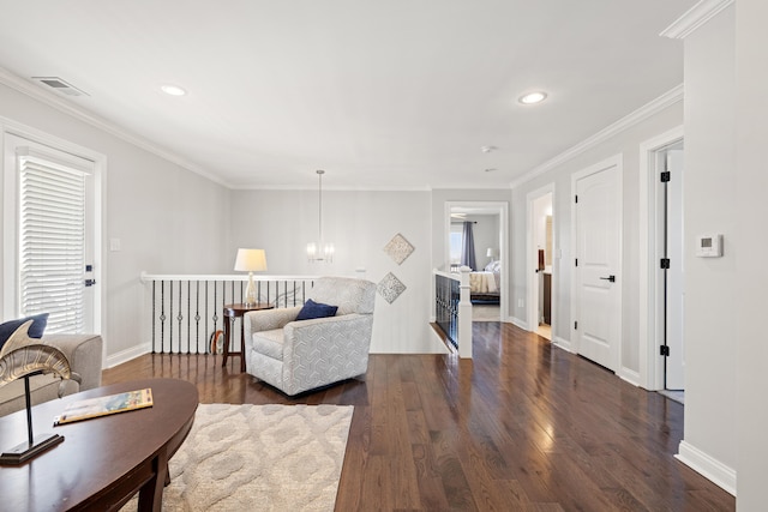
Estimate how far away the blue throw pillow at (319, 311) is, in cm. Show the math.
Edge pixels: (298, 312), (338, 307)
True size: about 37.0 cm
Size in the image = sqrt((338 - 298)^2 + (312 - 307)^2) = 40 px
Focal length: about 360 px
Depth = focal length * true size / size in the image = 360 * 37.0 / 40 = 333.0 cm
